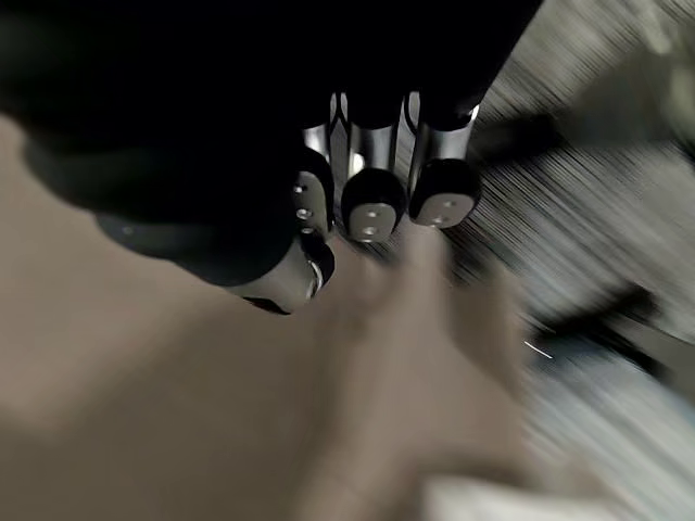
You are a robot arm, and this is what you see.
- Need the camera-distance difference: pixel column 658, row 413 minus pixel column 162, row 270. (in m)
- 0.239 meters
- Now find how far pixel column 84, row 373 is from pixel column 658, row 413. (in m)
- 0.658 meters
- Which is nearer to us in this shot, pixel column 181, row 376 or pixel column 213, row 504?
- pixel column 213, row 504
- What's the distance to pixel column 242, row 396 from the camera position (m)?
- 0.182 meters
- does pixel column 149, row 350 sit further than 0.1 meters away from the lens
True or false?
- true
- What is the distance between pixel column 181, row 376 and pixel column 162, row 270, measured point to point (m)?
- 0.074 meters
